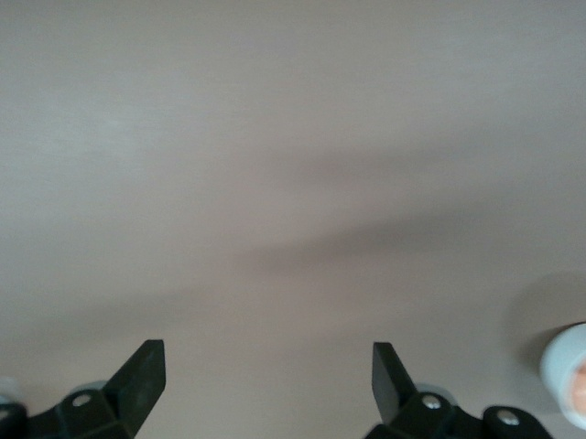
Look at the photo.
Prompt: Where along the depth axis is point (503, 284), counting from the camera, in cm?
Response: About 38.3 cm

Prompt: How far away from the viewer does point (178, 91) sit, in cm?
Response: About 31.7 cm

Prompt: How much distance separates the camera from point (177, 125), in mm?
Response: About 324 mm

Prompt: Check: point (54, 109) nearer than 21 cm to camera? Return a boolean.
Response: False

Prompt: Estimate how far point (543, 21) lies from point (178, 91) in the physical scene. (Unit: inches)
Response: About 13.4 in

